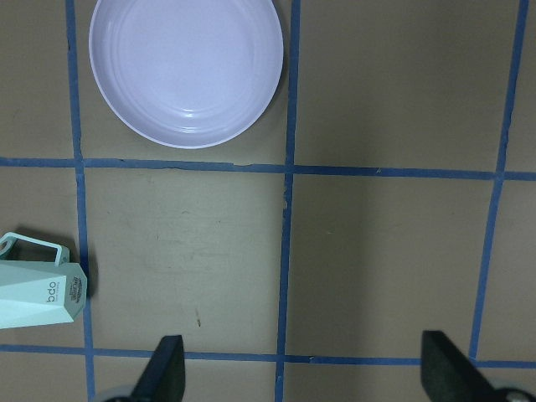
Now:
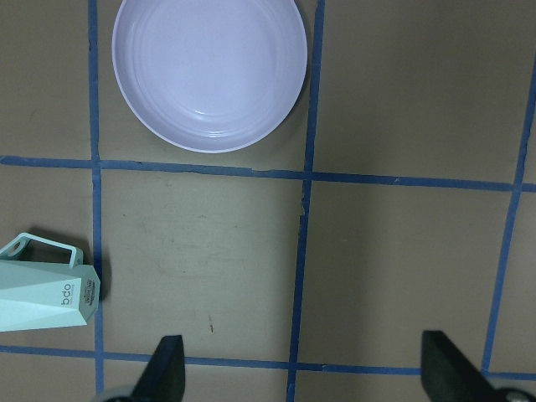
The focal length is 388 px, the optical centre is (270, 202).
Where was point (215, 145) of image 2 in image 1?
[195, 140]
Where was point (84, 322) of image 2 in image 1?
[70, 319]
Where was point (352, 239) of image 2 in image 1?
[335, 232]
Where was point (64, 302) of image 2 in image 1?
[50, 300]
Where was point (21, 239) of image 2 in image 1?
[7, 238]
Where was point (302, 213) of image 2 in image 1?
[285, 206]
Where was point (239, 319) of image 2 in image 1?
[225, 313]
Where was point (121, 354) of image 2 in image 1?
[111, 350]
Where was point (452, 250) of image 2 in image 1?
[436, 240]
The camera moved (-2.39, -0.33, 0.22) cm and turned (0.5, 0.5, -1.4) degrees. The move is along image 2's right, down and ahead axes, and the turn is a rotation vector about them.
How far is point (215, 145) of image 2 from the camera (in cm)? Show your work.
In image 1: (195, 140)
Lens distortion: small
With the camera's turn undone = (195, 140) rotated by (-0.5, -0.5, 1.4) degrees = (193, 142)
Parallax in x = 193 − 215 = -22 px
Pixels from centre = 193 − 270 = -77 px
Depth = (focal length × move right − pixels from centre × move ahead) / parallax = (388 × (-2.39) − (-77) × 0.22) / (-22) = (-927.32 − (-16.94)) / (-22) = -910.38 / (-22) = 41.4 cm
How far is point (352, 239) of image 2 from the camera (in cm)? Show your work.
In image 1: (335, 232)
Lens distortion: small
With the camera's turn undone = (335, 232) rotated by (-0.5, -0.5, 1.4) degrees = (331, 237)
Parallax in x = 331 − 352 = -21 px
Pixels from centre = 331 − 270 = 61 px
Depth = (focal length × move right − pixels from centre × move ahead) / parallax = (388 × (-2.39) − 61 × 0.22) / (-21) = (-927.32 − 13.42) / (-21) = -940.74 / (-21) = 44.8 cm
